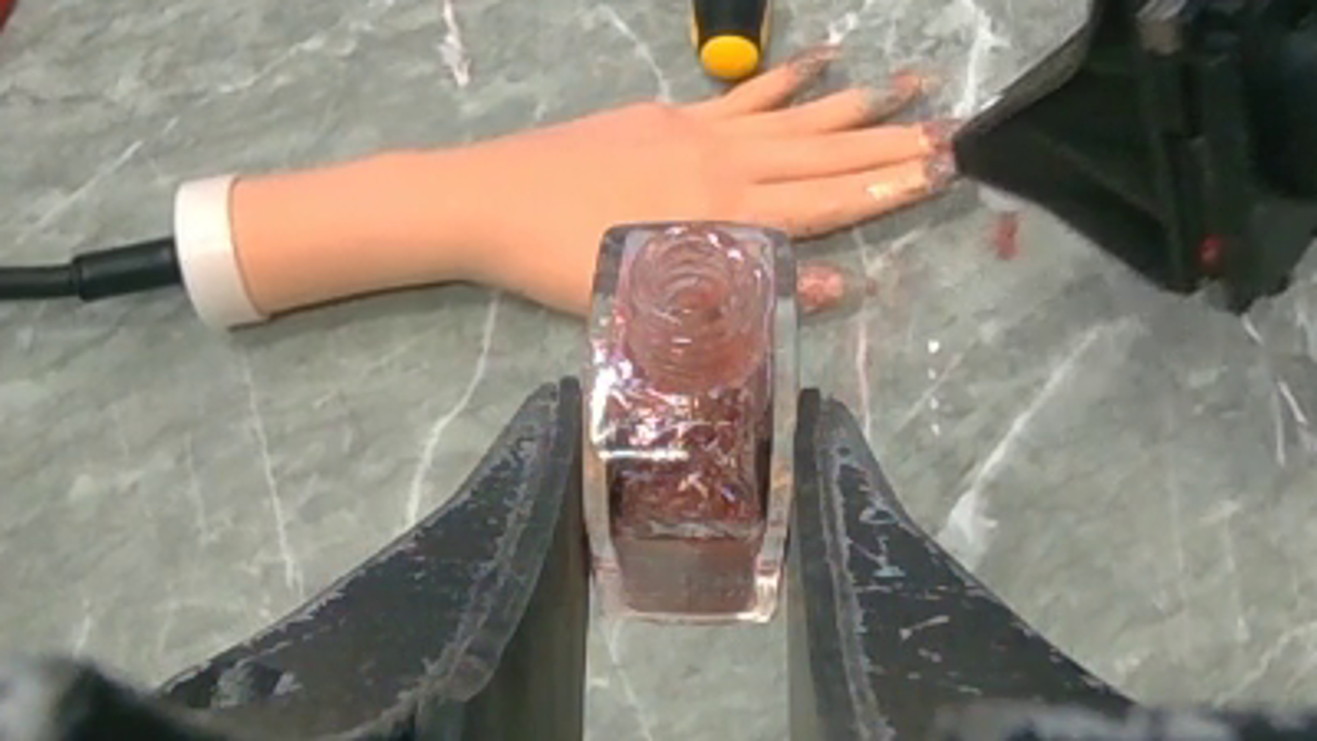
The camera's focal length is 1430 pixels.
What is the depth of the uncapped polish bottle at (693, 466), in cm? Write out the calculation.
Physical size: about 4.0 cm
Endpoints: (693, 225), (693, 620)
Apparent size = 620 - 225 = 395 px
Depth = focal length * physical size / apparent size = 1430 * 4.0 / 395 = 14.5 cm
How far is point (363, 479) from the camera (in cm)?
44.4
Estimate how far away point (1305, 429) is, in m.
0.445
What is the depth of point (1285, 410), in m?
0.449
